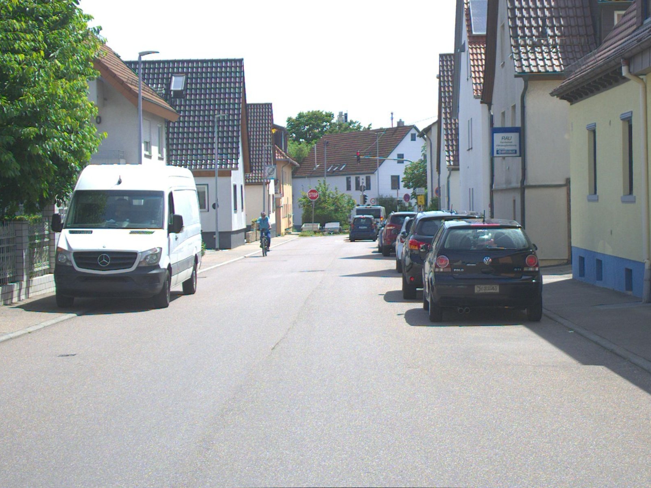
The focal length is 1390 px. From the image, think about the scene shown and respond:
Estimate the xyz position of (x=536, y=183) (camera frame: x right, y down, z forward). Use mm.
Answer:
(5524, -1576, 36406)

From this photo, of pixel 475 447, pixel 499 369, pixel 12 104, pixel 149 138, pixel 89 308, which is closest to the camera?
pixel 475 447

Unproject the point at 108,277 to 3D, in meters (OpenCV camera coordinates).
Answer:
(-3.73, 0.57, 24.03)

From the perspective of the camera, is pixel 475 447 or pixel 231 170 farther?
pixel 231 170

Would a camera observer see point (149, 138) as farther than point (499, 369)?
Yes

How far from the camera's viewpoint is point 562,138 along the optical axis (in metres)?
36.2

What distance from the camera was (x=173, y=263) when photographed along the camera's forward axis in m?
24.4

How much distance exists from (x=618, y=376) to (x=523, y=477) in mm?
5196

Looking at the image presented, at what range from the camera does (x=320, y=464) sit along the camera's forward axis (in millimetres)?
8698

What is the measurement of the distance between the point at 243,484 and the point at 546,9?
3121cm

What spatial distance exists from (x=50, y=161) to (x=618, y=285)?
10323 mm

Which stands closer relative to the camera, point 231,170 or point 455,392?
point 455,392

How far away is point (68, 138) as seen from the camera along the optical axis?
2422cm

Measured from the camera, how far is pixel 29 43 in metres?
22.5

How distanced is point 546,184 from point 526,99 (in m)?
3.45

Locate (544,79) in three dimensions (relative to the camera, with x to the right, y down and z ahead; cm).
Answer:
(569, -424, 3619)

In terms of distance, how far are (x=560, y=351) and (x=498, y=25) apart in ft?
96.5

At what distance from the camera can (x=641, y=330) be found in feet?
56.5

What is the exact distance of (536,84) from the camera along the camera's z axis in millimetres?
36844

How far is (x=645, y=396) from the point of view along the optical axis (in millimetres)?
11615

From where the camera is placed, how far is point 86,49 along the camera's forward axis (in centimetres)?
2591

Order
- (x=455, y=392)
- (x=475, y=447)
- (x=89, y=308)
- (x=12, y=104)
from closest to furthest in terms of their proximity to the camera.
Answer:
(x=475, y=447) → (x=455, y=392) → (x=12, y=104) → (x=89, y=308)

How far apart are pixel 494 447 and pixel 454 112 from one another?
6426 centimetres
